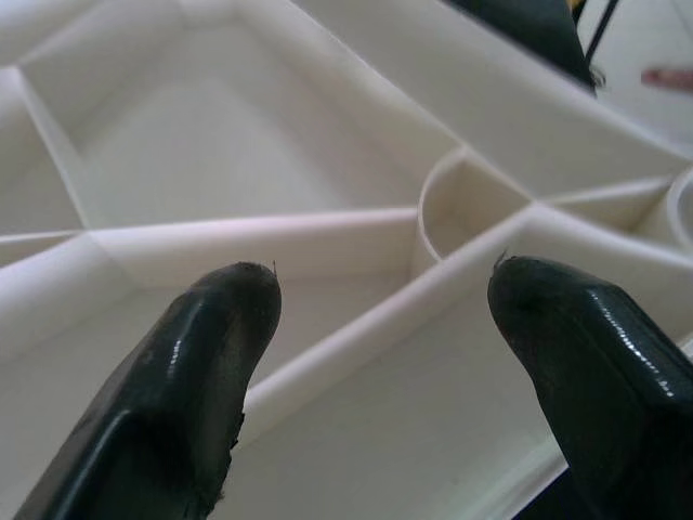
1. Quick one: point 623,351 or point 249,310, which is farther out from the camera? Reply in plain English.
I'd go with point 249,310.
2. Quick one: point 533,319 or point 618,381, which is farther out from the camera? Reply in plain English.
I'd go with point 533,319.
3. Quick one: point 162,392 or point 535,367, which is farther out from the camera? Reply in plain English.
I'd go with point 535,367.
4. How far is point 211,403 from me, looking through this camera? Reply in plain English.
About 0.064 meters.
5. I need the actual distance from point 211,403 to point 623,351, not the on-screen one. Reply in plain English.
Estimated: 0.059 meters.
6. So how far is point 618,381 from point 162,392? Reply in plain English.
I get 0.061 meters.
